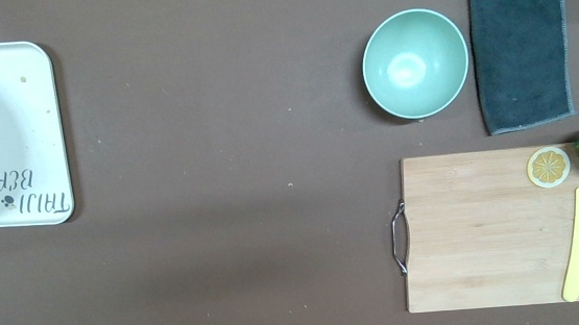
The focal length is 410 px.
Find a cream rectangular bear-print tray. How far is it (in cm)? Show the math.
Pixel: (15, 136)
Edges: (18, 42), (18, 226)
Apparent span = 226 - 42 = 184 px
True span ~ 27.2 cm
Depth = focal length * true span / apparent span = 410 * 27.2 / 184 = 60.6 cm
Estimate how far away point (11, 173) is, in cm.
60.7
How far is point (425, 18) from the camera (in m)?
0.51
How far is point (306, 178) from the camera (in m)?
0.59
